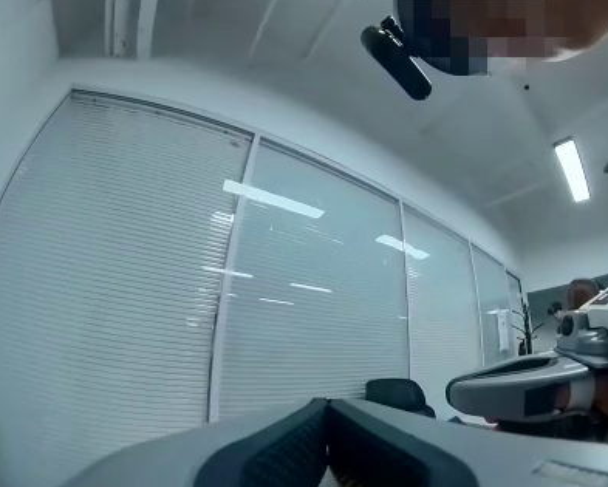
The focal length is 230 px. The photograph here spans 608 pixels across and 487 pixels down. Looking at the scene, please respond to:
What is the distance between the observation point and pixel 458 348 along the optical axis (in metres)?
1.54

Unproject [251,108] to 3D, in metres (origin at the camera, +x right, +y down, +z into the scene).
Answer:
(-0.335, -0.855, 1.417)

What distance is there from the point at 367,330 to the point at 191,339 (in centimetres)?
89.1

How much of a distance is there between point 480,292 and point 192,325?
2.56 meters

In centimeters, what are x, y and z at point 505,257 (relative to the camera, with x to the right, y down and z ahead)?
(292.7, 8.6, 274.0)

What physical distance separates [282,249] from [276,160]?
550mm

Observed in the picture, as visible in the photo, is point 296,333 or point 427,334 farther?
point 427,334

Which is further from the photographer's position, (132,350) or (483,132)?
(483,132)

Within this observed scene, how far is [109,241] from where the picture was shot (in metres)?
0.80

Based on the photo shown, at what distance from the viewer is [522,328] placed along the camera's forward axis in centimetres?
209.2

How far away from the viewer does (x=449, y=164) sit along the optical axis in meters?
2.55

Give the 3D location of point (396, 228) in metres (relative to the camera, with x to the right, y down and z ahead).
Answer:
(0.669, -0.127, 1.634)

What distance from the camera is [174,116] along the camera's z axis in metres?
1.15

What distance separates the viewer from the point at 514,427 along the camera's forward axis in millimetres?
93

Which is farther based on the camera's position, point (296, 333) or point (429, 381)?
point (429, 381)

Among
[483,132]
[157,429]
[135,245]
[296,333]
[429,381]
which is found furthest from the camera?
[483,132]

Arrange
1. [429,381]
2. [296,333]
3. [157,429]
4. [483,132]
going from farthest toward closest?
[483,132]
[429,381]
[296,333]
[157,429]

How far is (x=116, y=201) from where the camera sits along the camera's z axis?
2.855 ft

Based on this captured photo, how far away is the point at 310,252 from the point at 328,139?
910 mm

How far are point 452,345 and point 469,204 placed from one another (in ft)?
6.19

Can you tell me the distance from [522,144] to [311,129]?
8.743 feet

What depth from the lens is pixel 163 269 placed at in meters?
0.86

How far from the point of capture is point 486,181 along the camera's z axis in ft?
8.98
